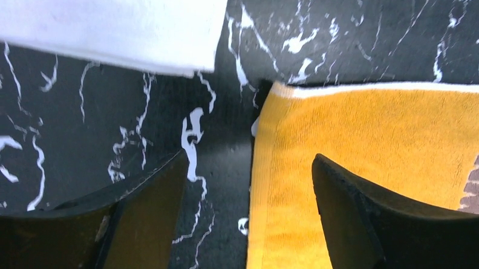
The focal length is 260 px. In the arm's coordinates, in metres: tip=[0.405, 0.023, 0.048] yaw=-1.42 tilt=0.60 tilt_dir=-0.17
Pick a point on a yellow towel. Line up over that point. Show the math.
Yellow towel: pixel (417, 135)
Where the gripper would land: (239, 140)
Error right in the picture ~ 0.139 m
Error up in the picture ~ -0.005 m
Picture right, in the arm's axes = (cos(yaw), sin(yaw)) = (cos(-1.42), sin(-1.42)) = (0.150, -0.989)
Picture up, in the arm's axes = (-sin(yaw), cos(yaw)) = (0.989, 0.150)
Move = error right * picture right + error up * picture up = 0.139 * (0.150, -0.989) + (-0.005) * (0.989, 0.150) = (0.016, -0.138) m
Target = tip + move = (0.405, 0.023) + (0.016, -0.138) = (0.421, -0.115) m
Distance to move = sqrt(0.016**2 + (-0.138)**2) = 0.139 m
Lined up already (within 0.02 m)? 0.139 >= 0.02, so no
